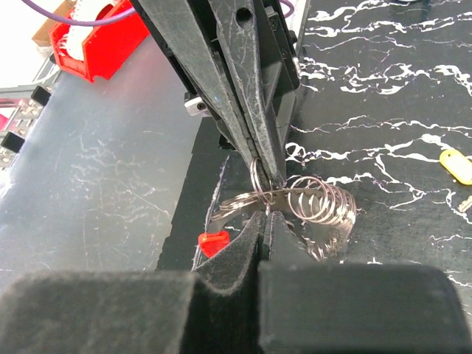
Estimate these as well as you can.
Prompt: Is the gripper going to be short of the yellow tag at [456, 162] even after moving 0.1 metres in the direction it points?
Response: yes

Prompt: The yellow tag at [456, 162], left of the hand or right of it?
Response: Compared with the jaws, the yellow tag at [456, 162] is off to the right.

